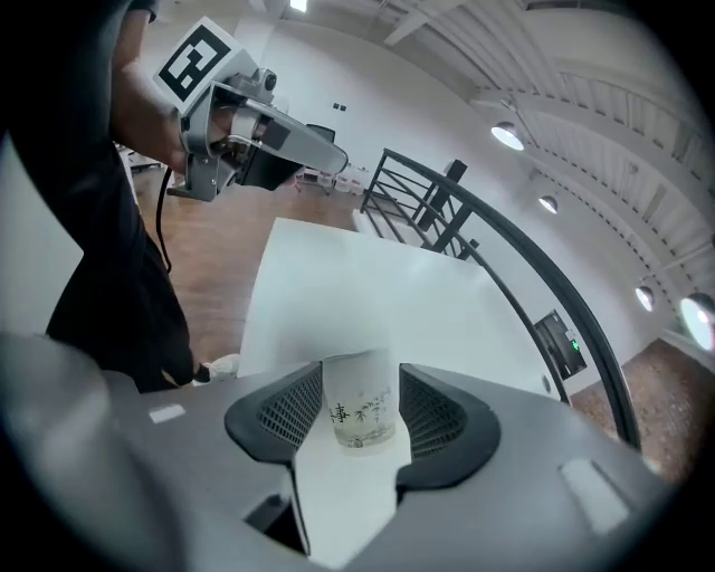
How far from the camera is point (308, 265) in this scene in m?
0.288

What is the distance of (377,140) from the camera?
2.536 meters

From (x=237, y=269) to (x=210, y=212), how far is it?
1.047 metres

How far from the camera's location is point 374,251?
389 mm

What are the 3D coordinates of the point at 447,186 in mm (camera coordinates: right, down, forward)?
(558, -622, 913)

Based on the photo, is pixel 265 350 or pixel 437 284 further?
pixel 437 284

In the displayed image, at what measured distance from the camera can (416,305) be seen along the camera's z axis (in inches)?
12.50

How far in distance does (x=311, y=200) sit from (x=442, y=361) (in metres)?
2.699

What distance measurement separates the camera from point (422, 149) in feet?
8.898

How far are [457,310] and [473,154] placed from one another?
4439 millimetres

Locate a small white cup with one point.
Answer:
(360,399)

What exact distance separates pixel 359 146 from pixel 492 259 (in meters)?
4.426

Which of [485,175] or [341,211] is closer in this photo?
[341,211]

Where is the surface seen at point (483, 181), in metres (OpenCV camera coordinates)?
(3.088, -2.558, 3.268)

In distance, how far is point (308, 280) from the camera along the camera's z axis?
10.43 inches

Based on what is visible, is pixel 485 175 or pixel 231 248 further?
pixel 485 175

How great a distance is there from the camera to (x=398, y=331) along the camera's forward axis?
0.261m

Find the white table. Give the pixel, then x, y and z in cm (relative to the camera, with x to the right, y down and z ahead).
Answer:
[369,289], at (1.7, 1.2, 30.0)

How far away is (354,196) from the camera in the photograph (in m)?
3.131
